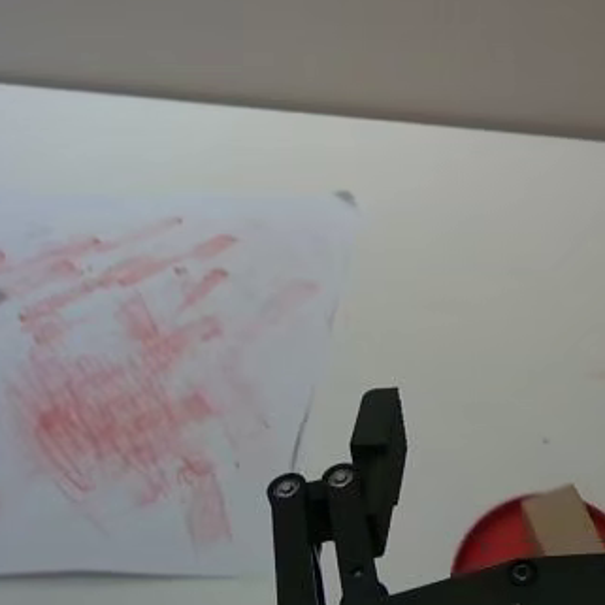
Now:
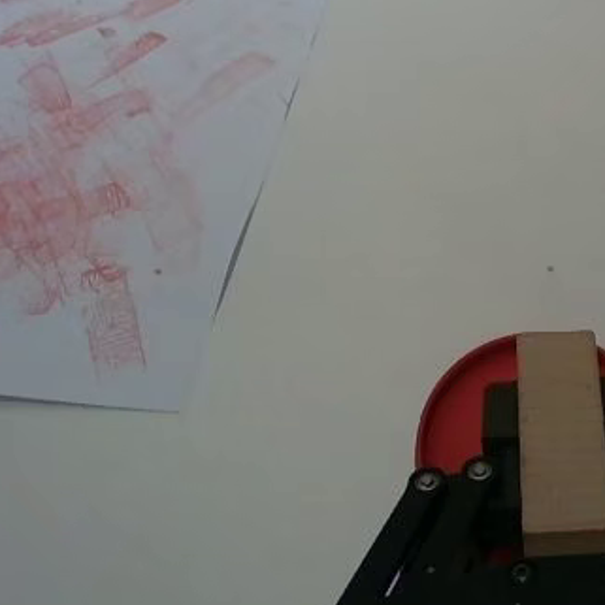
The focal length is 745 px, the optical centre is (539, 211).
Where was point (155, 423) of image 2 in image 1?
[244, 589]
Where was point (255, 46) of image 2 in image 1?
[300, 274]
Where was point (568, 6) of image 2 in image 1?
[543, 224]
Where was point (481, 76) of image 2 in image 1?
[479, 286]
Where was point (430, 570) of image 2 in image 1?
on the gripper
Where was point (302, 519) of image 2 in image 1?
out of view
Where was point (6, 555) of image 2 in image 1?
out of view
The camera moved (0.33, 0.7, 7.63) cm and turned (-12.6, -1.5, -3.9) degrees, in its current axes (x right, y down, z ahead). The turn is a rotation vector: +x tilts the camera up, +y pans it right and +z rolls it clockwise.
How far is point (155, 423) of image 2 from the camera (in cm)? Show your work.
Match in image 1: (244, 589)
Lens distortion: small
Without the rotation = (244, 589) rotated by (12.6, 1.5, 3.9) degrees = (270, 381)
Disparity in x = 270 − 155 = 115 px
Pixels from centre = 270 − 539 = -269 px
Depth = (focal length × move right − pixels from centre × move ahead) ÷ disparity = (745 × 0.33 − (-269) × 7.63) ÷ 115 = (245.85 − (-2052.47)) ÷ 115 = 2298.32 ÷ 115 = 20.0 cm
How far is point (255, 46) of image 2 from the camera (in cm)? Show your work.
Match in image 1: (300, 274)
Lens distortion: small
Without the rotation = (300, 274) rotated by (12.6, 1.5, 3.9) degrees = (321, 94)
Disparity in x = 321 − 255 = 66 px
Pixels from centre = 321 − 539 = -218 px
Depth = (focal length × move right − pixels from centre × move ahead) ÷ disparity = (745 × 0.33 − (-218) × 7.63) ÷ 66 = (245.85 − (-1663.34)) ÷ 66 = 1909.19 ÷ 66 = 28.9 cm
